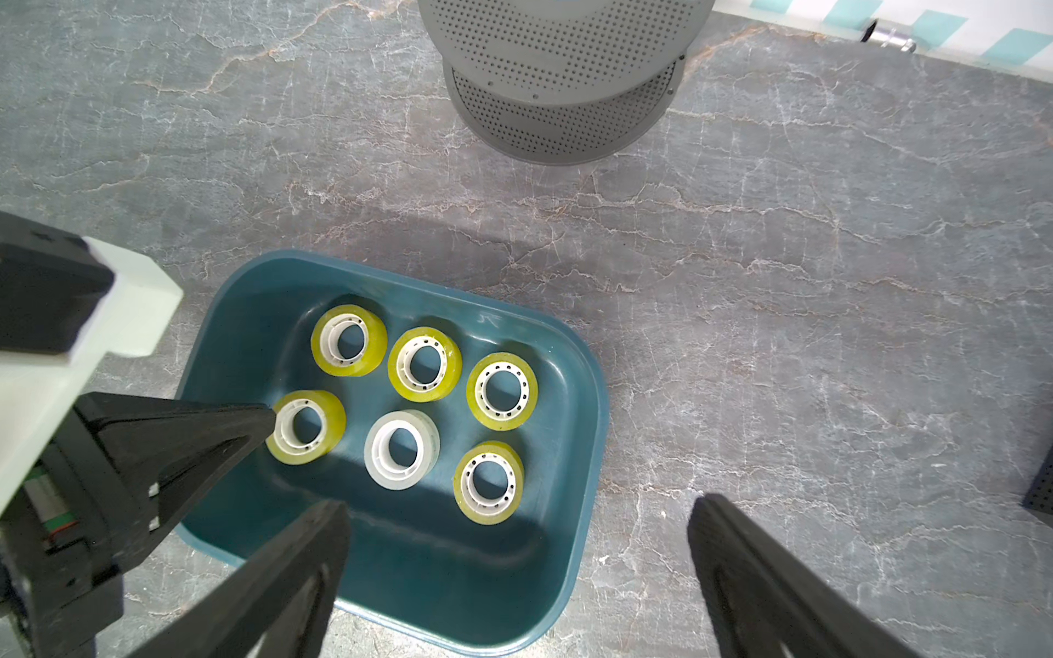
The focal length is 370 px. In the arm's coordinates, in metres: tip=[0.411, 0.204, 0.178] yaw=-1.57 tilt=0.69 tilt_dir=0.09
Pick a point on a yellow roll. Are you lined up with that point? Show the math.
Yellow roll: at (488, 510)
Where the gripper would land if lowered vertically: (538, 453)
Offset right in the picture ≈ -0.032 m
Offset up in the picture ≈ -0.032 m
Picture right, in the arm's axes = (cos(yaw), sin(yaw)) = (cos(-1.57), sin(-1.57)) = (0.001, -1.000)
Picture up, in the arm's axes = (-sin(yaw), cos(yaw)) = (1.000, 0.001)
Move = offset right · picture right + offset up · picture up = -0.032 · (0.001, -1.000) + (-0.032) · (1.000, 0.001) = (-0.032, 0.032) m
Goal = tip + move = (0.411, 0.204) + (-0.032, 0.032) = (0.379, 0.236) m
Distance to move = √((-0.032)² + 0.032²) = 0.045 m
Lined up (within 0.02 m)? 0.045 ≥ 0.02, so no
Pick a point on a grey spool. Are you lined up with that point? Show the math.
Grey spool: at (543, 51)
Where the gripper would land if lowered vertically: (538, 453)
Offset right in the picture ≈ 0.006 m
Offset up in the picture ≈ 0.232 m
Picture right, in the arm's axes = (cos(yaw), sin(yaw)) = (cos(-1.57), sin(-1.57)) = (0.001, -1.000)
Picture up, in the arm's axes = (-sin(yaw), cos(yaw)) = (1.000, 0.001)
Move = offset right · picture right + offset up · picture up = 0.006 · (0.001, -1.000) + 0.232 · (1.000, 0.001) = (0.232, -0.006) m
Goal = tip + move = (0.411, 0.204) + (0.232, -0.006) = (0.643, 0.198) m
Distance to move = √(0.232² + (-0.006)²) = 0.232 m
Lined up (within 0.02 m)? 0.232 ≥ 0.02, so no
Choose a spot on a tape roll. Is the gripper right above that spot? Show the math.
Tape roll: at (290, 451)
Where the gripper would land if lowered vertically: (538, 453)
Offset right in the picture ≈ -0.168 m
Offset up in the picture ≈ 0.000 m
Picture right, in the arm's axes = (cos(yaw), sin(yaw)) = (cos(-1.57), sin(-1.57)) = (0.001, -1.000)
Picture up, in the arm's axes = (-sin(yaw), cos(yaw)) = (1.000, 0.001)
Move = offset right · picture right + offset up · picture up = -0.168 · (0.001, -1.000) + 0.000 · (1.000, 0.001) = (0.000, 0.168) m
Goal = tip + move = (0.411, 0.204) + (0.000, 0.168) = (0.411, 0.372) m
Distance to move = √(0.000² + 0.168²) = 0.168 m
Lined up (within 0.02 m)? 0.168 ≥ 0.02, so no
